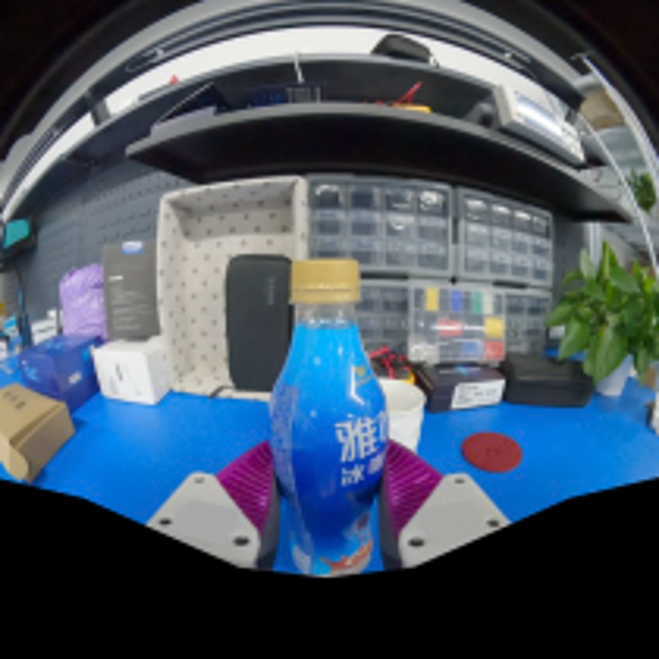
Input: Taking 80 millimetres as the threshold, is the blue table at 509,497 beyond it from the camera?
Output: yes
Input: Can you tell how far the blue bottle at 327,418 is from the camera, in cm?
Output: Maybe 9.1 centimetres.
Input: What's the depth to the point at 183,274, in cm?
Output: 45.5 centimetres, roughly.
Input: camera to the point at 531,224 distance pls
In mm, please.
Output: It's about 445 millimetres away.
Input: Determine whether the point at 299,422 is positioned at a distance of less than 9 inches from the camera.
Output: yes
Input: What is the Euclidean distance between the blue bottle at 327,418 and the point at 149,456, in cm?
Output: It comes to 30.7 centimetres.
